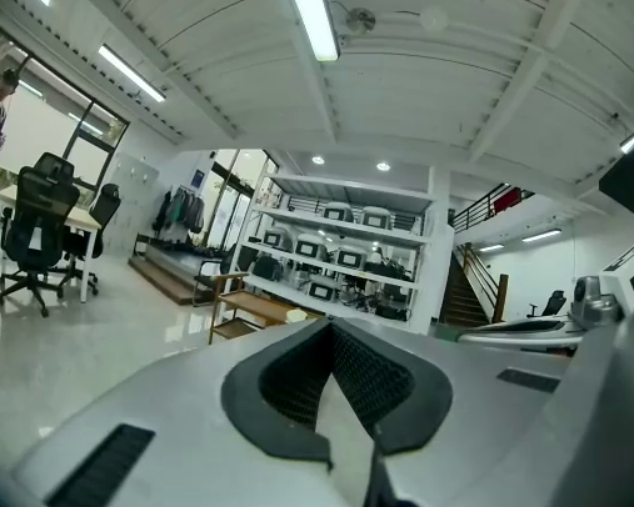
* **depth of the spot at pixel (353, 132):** 2.32 m
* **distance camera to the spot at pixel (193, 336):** 1.72 m
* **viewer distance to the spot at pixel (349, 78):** 1.43 m
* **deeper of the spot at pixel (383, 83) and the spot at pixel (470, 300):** the spot at pixel (470, 300)
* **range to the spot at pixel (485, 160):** 1.80 m
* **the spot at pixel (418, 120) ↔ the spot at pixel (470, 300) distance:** 4.55 m
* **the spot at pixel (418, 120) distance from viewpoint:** 1.74 m
